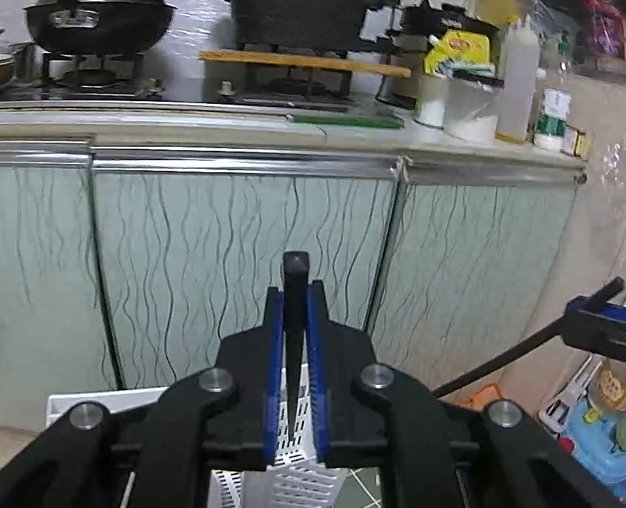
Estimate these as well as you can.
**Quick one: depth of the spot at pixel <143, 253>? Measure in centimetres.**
56.8 centimetres

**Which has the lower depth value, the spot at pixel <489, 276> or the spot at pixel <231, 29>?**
the spot at pixel <489, 276>

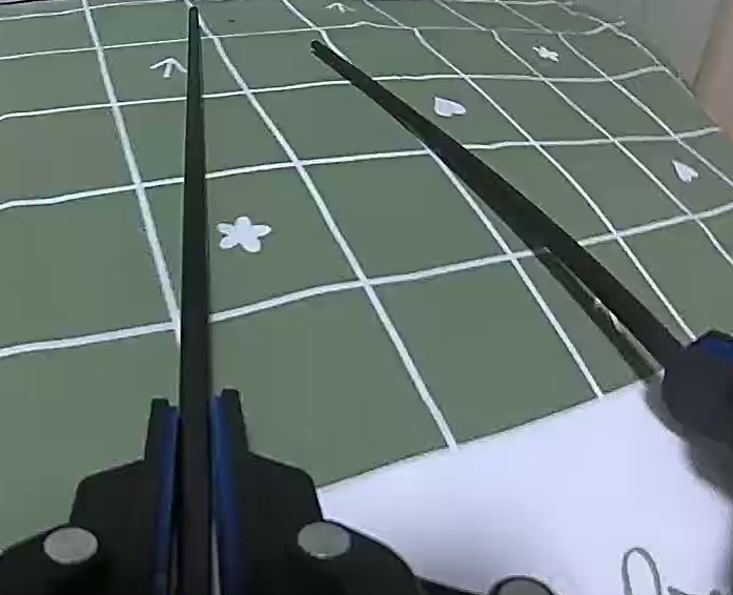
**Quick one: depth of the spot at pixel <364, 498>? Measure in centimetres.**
12.3 centimetres

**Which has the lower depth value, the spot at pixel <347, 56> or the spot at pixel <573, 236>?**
the spot at pixel <573, 236>

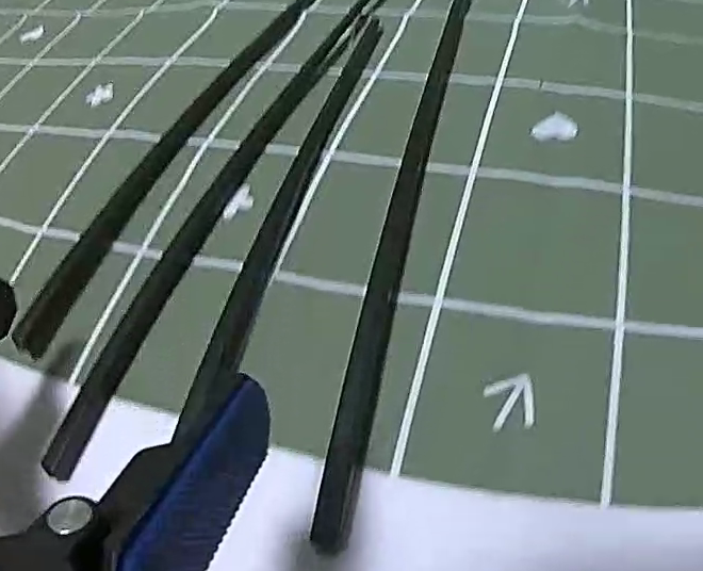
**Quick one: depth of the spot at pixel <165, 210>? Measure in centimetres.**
21.2 centimetres

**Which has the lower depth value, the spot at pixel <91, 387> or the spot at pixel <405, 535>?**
the spot at pixel <405, 535>

